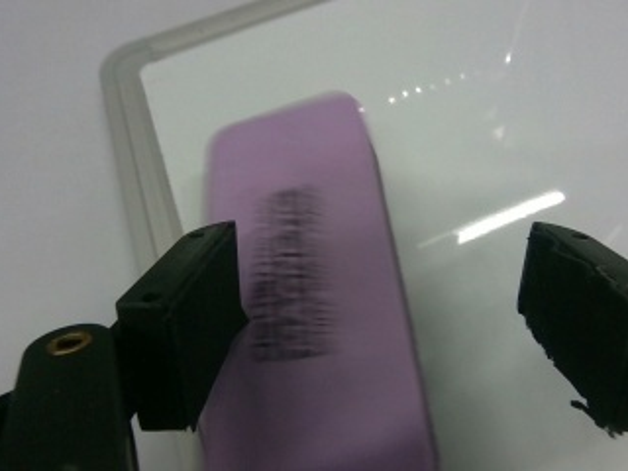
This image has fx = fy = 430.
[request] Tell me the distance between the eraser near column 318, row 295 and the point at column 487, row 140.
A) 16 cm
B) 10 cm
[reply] B
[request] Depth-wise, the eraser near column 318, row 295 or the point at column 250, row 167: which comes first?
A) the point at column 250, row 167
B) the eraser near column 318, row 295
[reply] B
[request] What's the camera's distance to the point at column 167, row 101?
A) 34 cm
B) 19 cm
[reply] B
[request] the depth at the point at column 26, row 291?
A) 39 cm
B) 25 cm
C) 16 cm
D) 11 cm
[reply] C
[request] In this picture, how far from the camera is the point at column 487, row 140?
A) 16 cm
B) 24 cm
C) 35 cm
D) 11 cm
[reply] A
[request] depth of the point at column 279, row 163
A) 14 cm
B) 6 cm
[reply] A
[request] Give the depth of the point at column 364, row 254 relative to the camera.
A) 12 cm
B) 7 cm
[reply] A
